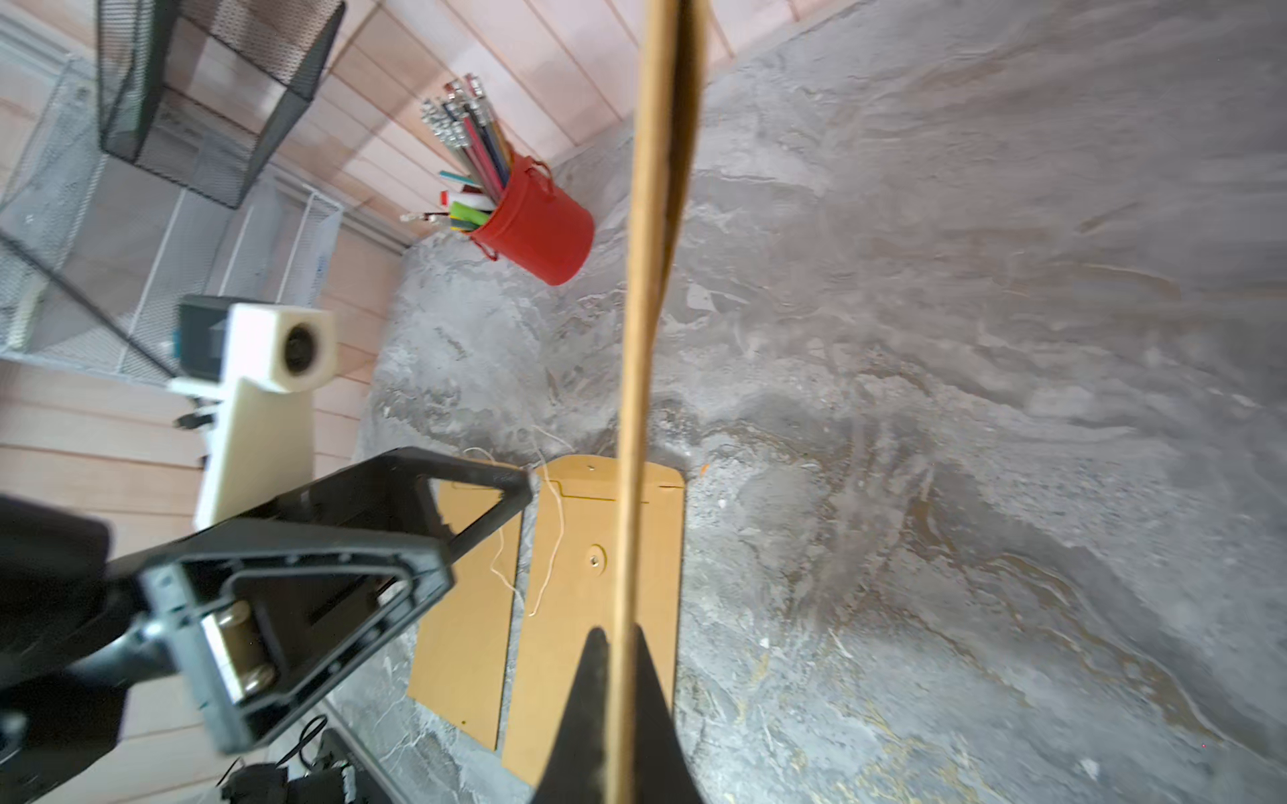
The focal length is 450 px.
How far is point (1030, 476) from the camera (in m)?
0.228
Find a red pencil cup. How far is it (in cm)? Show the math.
Location: (538, 230)
Edges: (499, 200), (588, 253)
Size in the image = √((588 - 499)² + (253 - 200)²) = 104 px
Actual size ≈ 10.9 cm
Depth = focal length · actual size / size in the image = 450 · 10.9 / 104 = 47.2 cm
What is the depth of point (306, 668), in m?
0.149
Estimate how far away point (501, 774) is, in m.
0.410
